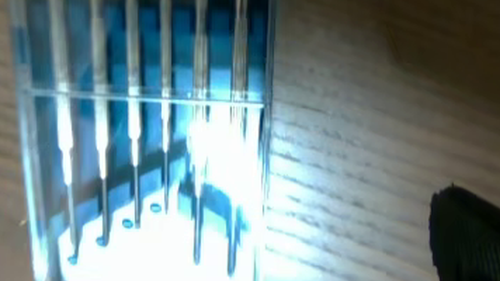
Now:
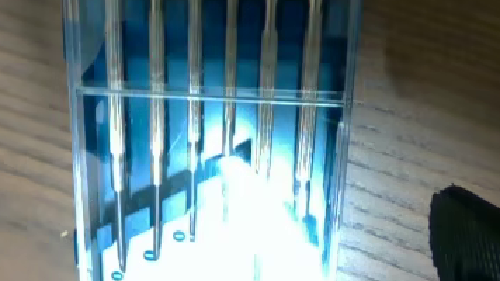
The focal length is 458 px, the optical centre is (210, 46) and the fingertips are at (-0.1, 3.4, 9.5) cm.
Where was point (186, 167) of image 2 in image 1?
[129, 161]
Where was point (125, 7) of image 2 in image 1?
[69, 15]
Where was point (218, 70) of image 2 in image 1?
[155, 72]
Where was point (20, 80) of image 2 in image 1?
out of view
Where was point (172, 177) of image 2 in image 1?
[117, 170]
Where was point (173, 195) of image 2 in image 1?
[118, 186]
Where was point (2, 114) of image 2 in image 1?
out of view
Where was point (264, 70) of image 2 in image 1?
[197, 72]
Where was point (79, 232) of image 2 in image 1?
[31, 221]
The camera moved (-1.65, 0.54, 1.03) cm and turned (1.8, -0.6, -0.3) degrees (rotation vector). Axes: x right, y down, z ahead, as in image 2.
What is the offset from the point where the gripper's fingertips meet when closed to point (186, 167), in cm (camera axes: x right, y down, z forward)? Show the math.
In image 1: (129, 161)
Lens distortion: small
With the camera's turn undone = (129, 161) rotated by (-1.8, 0.6, 0.3) degrees = (133, 176)
Disparity in x = 133 − 186 = -53 px
Pixels from centre = 133 − 210 = -77 px
Depth = (focal length × move right − pixels from centre × move ahead) / disparity = (458 × (-1.65) − (-77) × 1.03) / (-53) = (-755.7 − (-79.31)) / (-53) = -676.39 / (-53) = 12.8 cm
Right of the camera = (x − centre x) × depth / focal length = (186 − 210) × 12.8 / 458 = -0.7 cm
Down from the camera = (y − centre y) × depth / focal length = (167 − 46) × 12.8 / 458 = 3.4 cm
Offset = (right, down, depth) − fingertips = (-0.7, 3.4, 12.8) − (-0.1, 3.4, 9.5) = (-0.6, 0.0, 3.3) cm
Would closing now pinch that exact spot? no
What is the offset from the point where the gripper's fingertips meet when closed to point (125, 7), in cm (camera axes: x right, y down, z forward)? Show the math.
In image 1: (69, 15)
Lens distortion: small
With the camera's turn undone = (69, 15) rotated by (-1.8, 0.6, 0.3) degrees = (75, 29)
Disparity in x = 75 − 125 = -50 px
Pixels from centre = 75 − 210 = -135 px
Depth = (focal length × move right − pixels from centre × move ahead) / disparity = (458 × (-1.65) − (-135) × 1.03) / (-50) = (-755.7 − (-139.05)) / (-50) = -616.65 / (-50) = 12.3 cm
Right of the camera = (x − centre x) × depth / focal length = (125 − 210) × 12.3 / 458 = -2.3 cm
Down from the camera = (y − centre y) × depth / focal length = (7 − 46) × 12.3 / 458 = -1.0 cm
Offset = (right, down, depth) − fingertips = (-2.3, -1.0, 12.3) − (-0.1, 3.4, 9.5) = (-2.2, -4.4, 2.8) cm
Would closing now pinch that exact spot? no
